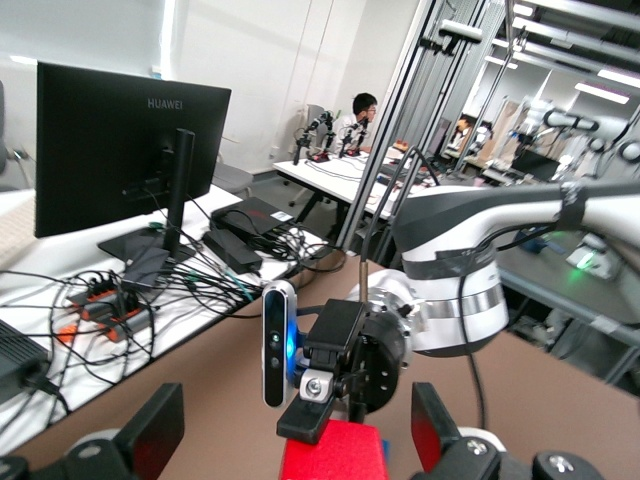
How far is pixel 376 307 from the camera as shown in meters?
0.48

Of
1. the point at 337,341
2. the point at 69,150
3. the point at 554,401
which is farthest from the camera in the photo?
the point at 554,401

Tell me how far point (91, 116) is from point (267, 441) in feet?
2.19

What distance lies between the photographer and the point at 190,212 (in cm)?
130.3

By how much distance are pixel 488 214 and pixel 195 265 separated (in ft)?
2.52

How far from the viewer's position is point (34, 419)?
550 millimetres

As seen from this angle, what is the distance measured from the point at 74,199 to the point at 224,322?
398 millimetres

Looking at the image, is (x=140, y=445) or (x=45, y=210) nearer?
(x=140, y=445)

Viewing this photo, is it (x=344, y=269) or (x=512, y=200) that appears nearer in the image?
(x=512, y=200)

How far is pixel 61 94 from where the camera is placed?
65.2 centimetres

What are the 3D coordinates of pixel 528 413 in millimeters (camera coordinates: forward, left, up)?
(930, -497, -410)

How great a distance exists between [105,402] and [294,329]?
1.484 feet

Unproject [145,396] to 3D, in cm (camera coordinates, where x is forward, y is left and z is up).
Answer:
(64.0, 29.6, -25.3)

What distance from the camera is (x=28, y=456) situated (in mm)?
508

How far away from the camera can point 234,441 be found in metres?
0.62

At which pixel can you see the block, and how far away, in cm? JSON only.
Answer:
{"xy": [333, 452], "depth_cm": 24.7}

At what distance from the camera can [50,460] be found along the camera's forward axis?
51.1 centimetres

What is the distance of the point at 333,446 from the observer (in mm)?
251
